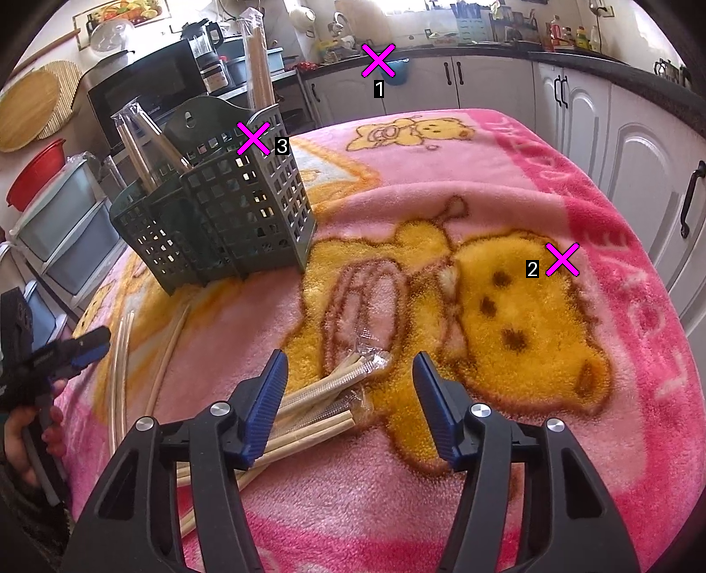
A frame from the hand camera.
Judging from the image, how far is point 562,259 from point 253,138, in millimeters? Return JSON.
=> {"result_mm": 222}
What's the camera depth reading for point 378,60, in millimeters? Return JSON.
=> {"result_mm": 998}
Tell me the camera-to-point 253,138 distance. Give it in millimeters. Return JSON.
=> {"result_mm": 140}
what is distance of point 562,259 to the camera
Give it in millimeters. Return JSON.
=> {"result_mm": 148}
